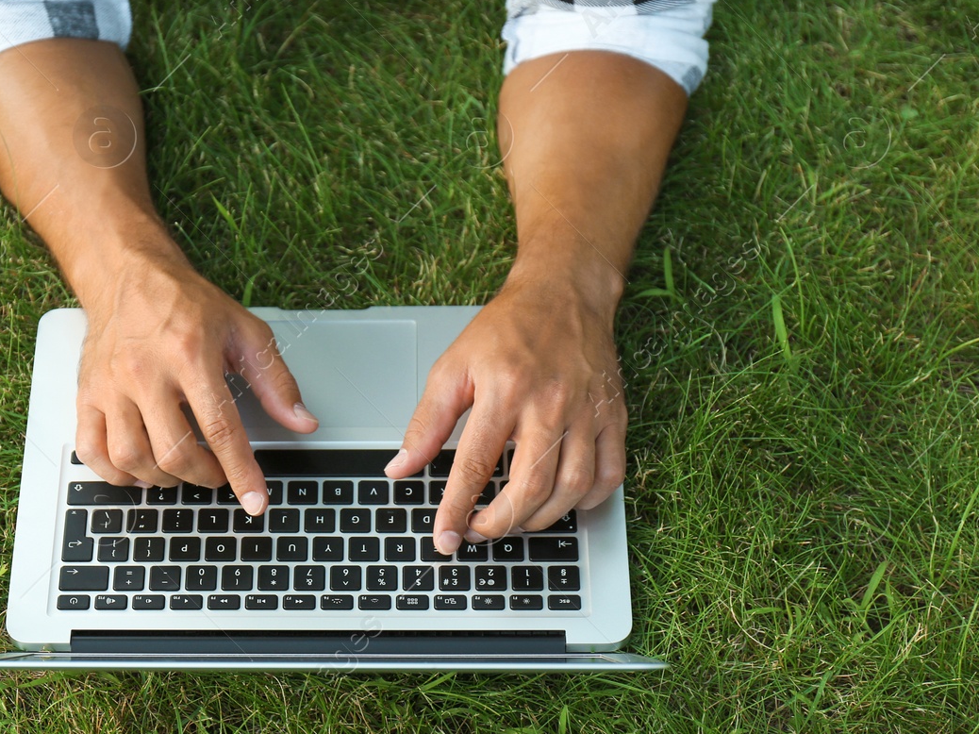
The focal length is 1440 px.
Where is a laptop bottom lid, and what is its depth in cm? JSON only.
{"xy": [313, 655], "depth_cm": 73.8}
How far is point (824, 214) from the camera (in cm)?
88.6
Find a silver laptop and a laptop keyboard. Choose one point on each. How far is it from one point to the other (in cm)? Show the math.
Silver laptop: at (303, 542), depth ~ 75.6 cm
Laptop keyboard: at (303, 544), depth ~ 75.6 cm
Offset in the image plane ~ 0.2 cm
Depth offset = 75.6 - 75.6 = 0.0 cm
Total distance = sqrt(offset in the image plane**2 + depth offset**2) = sqrt(0.2**2 + 0.0**2) = 0.2 cm
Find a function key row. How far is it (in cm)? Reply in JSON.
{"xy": [325, 602], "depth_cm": 74.4}
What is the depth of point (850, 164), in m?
0.904
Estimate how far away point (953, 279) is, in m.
0.873
